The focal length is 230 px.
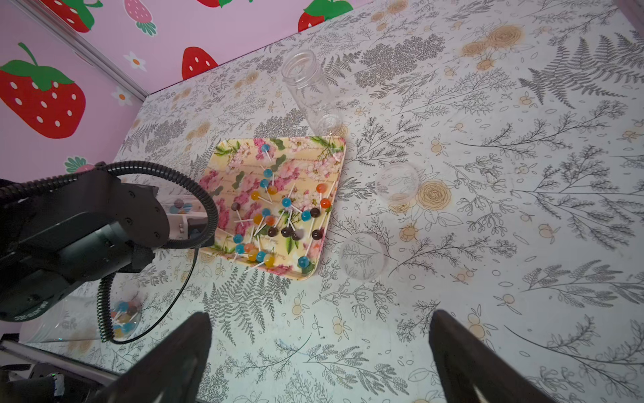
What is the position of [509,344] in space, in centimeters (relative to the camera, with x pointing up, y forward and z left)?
(-12.5, 20.7, -17.6)

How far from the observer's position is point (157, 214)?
201mm

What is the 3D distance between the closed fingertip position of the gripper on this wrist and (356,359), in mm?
194

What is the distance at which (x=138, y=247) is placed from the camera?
184 millimetres

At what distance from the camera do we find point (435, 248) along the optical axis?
0.261m

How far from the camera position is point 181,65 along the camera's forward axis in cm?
74.2

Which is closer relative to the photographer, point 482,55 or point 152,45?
point 482,55

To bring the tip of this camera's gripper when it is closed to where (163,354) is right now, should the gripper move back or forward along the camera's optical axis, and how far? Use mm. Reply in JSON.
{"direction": "back", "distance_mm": 24}

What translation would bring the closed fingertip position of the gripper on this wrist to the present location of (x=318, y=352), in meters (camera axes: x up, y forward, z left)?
(-0.118, 0.168, 0.001)

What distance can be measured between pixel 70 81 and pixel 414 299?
1.044 metres

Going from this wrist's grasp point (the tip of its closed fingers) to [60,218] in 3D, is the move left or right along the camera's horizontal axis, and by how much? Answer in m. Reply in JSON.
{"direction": "left", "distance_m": 0.174}

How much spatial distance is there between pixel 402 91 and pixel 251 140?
29.0 cm

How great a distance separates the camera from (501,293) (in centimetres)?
22.3

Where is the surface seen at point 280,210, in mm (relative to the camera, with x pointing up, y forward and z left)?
(-19, 363, 60)

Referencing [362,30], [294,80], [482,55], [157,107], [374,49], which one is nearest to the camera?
[294,80]

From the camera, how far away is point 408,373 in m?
0.225

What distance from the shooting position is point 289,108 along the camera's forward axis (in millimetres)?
470

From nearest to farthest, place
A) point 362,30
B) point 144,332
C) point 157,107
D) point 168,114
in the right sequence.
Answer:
1. point 144,332
2. point 362,30
3. point 168,114
4. point 157,107

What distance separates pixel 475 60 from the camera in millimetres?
344

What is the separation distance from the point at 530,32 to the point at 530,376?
41.3cm

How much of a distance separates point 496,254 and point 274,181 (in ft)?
1.043

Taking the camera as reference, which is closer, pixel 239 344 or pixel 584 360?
pixel 584 360

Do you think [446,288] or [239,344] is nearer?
[446,288]

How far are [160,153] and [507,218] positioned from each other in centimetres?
73.6

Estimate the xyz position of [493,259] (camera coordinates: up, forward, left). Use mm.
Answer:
(-60, 236, -185)

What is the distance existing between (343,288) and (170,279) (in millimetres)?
321

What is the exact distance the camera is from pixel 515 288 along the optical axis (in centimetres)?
22.0
